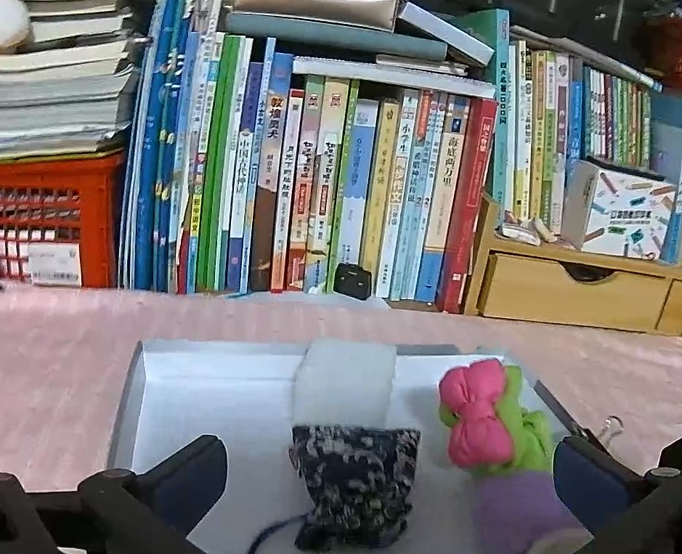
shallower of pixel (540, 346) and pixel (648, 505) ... Pixel (648, 505).
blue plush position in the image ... No blue plush visible.
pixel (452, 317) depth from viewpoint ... 21.9 inches.
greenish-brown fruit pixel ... Not in view.
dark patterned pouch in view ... Yes.
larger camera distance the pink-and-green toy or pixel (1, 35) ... Pixel (1, 35).
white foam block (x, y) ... (342, 382)
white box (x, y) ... (157, 404)
